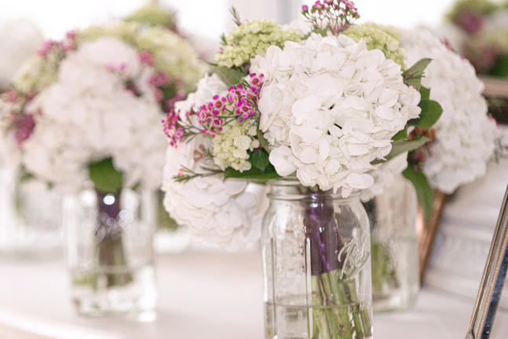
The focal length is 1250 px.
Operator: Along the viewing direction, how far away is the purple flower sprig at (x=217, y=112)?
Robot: 1142 mm
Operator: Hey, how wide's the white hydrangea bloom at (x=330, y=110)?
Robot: 146 mm
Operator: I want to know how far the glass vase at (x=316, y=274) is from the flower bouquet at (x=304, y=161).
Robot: 143 mm
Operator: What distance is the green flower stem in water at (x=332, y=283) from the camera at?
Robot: 1194 mm
